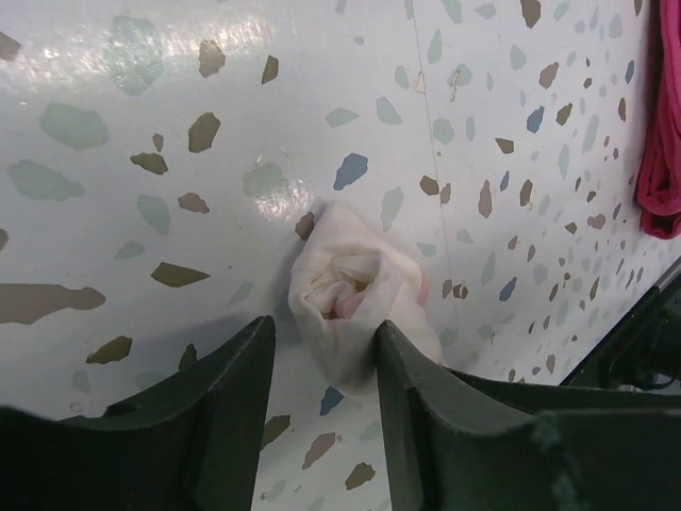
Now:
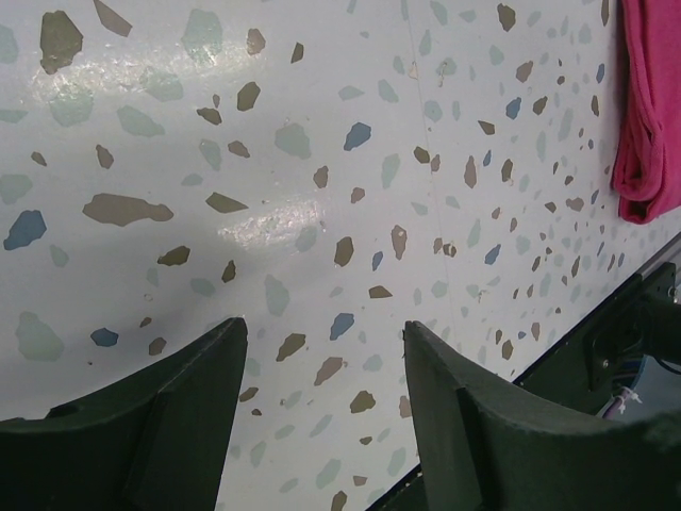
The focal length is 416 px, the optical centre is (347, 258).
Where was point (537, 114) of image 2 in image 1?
[561, 124]
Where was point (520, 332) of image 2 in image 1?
[535, 368]
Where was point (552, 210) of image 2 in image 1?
[573, 231]
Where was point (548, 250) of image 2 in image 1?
[567, 276]
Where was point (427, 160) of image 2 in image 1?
[435, 191]
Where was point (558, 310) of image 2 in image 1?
[574, 338]
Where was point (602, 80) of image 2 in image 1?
[631, 79]
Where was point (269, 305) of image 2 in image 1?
hidden
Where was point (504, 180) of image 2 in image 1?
[523, 204]
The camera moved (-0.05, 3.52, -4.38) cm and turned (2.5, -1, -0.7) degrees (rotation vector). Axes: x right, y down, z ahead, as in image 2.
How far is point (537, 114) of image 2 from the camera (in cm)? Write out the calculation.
In image 1: (561, 124)
Lens distortion: small
Corrected for the turn = (561, 124) rotated by (-2.5, 1, 0.7) degrees = (569, 145)
Parallax in x = 569 - 537 = 32 px
Pixels from centre = 569 - 347 = 222 px
Depth = (focal length * move right - pixels from centre * move ahead) / parallax = (416 * (-0.05) - 222 * (-4.38)) / 32 = (-20.8 - (-972.36)) / 32 = 951.56 / 32 = 29.7 cm
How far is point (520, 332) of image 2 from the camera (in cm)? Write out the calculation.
In image 1: (535, 368)
Lens distortion: small
Corrected for the turn = (535, 368) rotated by (-2.5, 1, 0.7) degrees = (545, 391)
Parallax in y = 391 - 332 = 59 px
Pixels from centre = 391 - 258 = 133 px
Depth = (focal length * move down - pixels from centre * move ahead) / parallax = (416 * 3.52 - 133 * (-4.38)) / 59 = (1464.32 - (-582.54)) / 59 = 2046.86 / 59 = 34.7 cm
